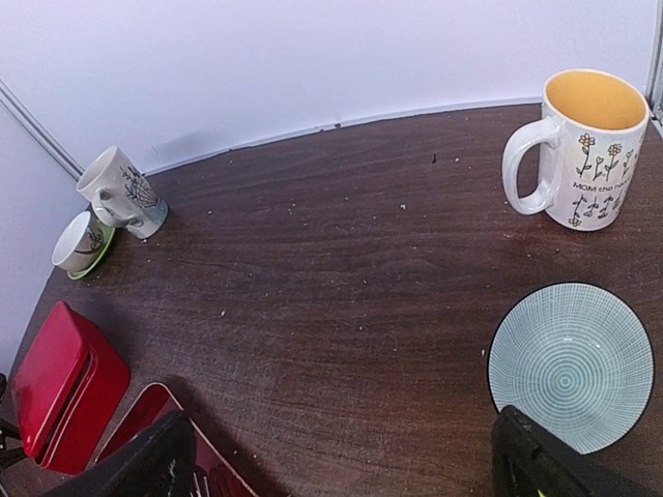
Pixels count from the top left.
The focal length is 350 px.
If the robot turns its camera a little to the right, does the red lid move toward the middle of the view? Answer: no
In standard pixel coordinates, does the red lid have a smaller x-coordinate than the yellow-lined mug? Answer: yes
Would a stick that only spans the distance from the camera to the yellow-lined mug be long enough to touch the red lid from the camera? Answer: no
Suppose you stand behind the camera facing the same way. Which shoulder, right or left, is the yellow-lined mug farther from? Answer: left
